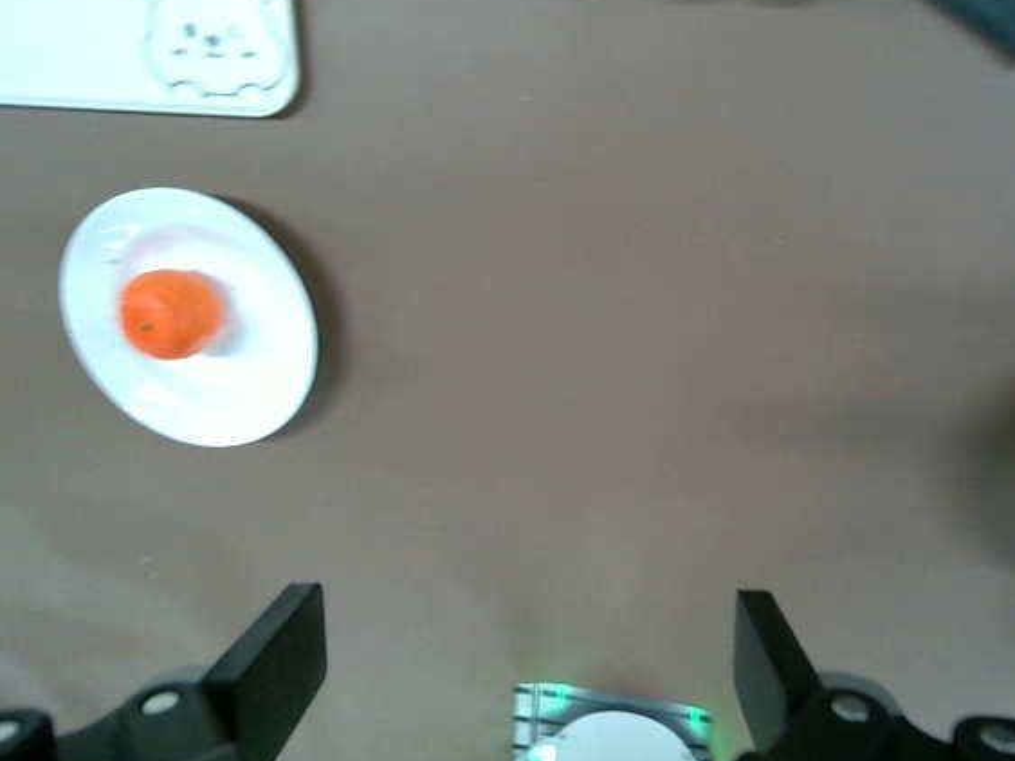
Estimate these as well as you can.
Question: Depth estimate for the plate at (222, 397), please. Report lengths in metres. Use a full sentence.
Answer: The plate at (222, 397) has a depth from the camera of 0.625 m.

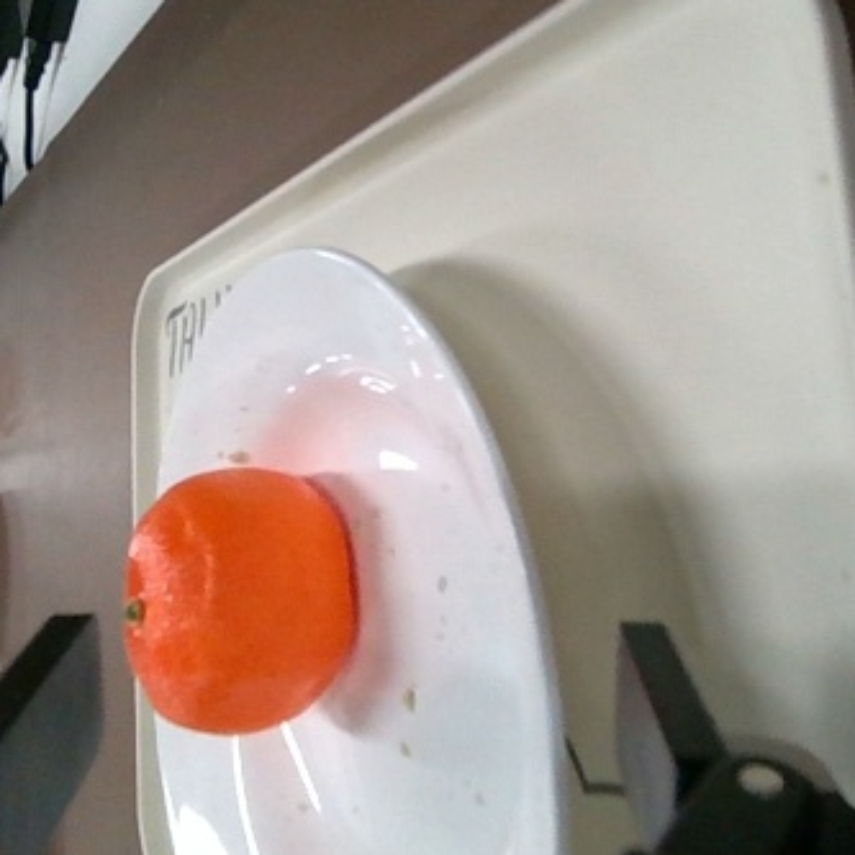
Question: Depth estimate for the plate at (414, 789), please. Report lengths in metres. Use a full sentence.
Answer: The plate at (414, 789) has a depth from the camera of 0.269 m.

